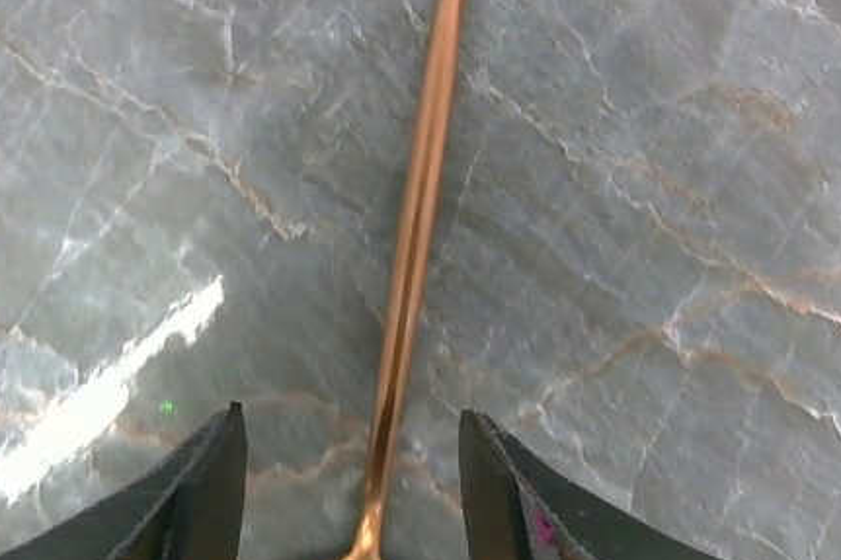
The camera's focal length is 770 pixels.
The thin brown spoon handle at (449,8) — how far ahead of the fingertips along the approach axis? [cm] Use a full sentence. Only counting the approach direction, the thin brown spoon handle at (449,8) is forward of the fingertip plane by 8.6 cm.
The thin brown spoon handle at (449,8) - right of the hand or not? yes
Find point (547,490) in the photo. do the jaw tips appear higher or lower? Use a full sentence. The jaw tips are higher in the photo.
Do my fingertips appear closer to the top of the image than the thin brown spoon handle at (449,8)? No.
